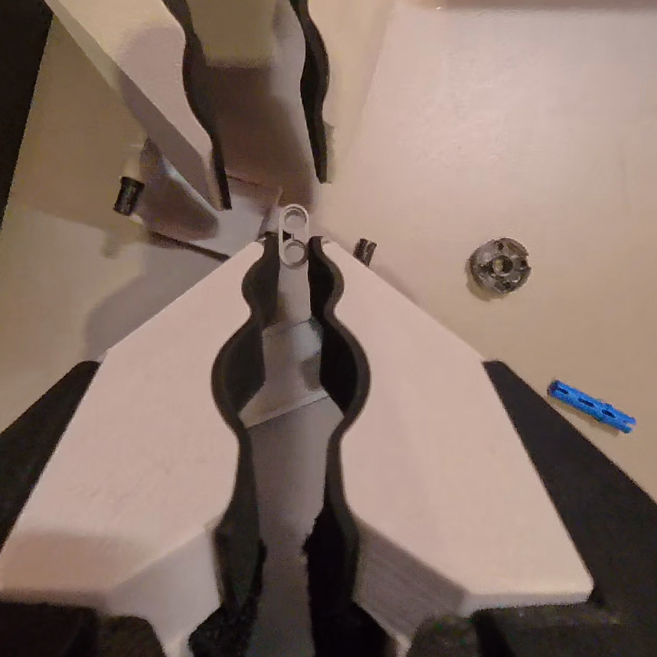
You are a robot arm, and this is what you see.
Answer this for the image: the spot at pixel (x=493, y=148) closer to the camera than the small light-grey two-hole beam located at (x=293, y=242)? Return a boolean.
False

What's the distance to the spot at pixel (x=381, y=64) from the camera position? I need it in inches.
7.1 inches

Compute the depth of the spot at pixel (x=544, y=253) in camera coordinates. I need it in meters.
0.184 meters

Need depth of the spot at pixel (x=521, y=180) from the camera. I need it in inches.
7.2 inches

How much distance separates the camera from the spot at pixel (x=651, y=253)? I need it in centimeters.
18.7 centimeters

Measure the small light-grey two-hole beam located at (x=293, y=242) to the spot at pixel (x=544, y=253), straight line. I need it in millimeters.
80 millimeters

